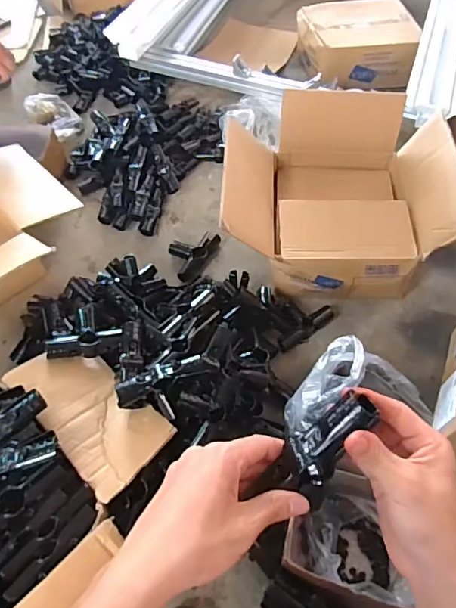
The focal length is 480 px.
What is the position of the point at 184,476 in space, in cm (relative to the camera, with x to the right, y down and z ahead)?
(-2.8, 12.1, 34.9)

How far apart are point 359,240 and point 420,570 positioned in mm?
679

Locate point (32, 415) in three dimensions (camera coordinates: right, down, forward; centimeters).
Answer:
(-27.1, 15.6, 71.3)

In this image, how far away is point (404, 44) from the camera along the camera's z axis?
131.4 cm

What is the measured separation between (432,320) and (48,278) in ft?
2.690

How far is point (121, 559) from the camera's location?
313mm

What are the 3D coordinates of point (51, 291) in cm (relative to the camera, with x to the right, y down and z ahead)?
(-36.4, -2.9, 104.5)

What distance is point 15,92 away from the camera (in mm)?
1444

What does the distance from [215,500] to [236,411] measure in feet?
1.376

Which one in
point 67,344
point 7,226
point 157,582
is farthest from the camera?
point 7,226

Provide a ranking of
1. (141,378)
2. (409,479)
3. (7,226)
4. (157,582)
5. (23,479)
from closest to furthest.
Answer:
(157,582) < (409,479) < (23,479) < (141,378) < (7,226)

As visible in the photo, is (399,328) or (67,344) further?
(399,328)

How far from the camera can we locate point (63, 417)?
2.427 feet

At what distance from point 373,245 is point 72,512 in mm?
678

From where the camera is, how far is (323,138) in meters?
1.057

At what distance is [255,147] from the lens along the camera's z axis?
1023mm

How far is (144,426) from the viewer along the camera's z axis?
747 millimetres

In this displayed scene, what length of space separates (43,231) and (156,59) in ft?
1.845

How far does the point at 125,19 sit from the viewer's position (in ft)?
4.246

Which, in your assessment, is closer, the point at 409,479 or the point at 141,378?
the point at 409,479

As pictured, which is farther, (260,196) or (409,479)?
(260,196)

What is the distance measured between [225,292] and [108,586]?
691 mm

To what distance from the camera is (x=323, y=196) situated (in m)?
1.127
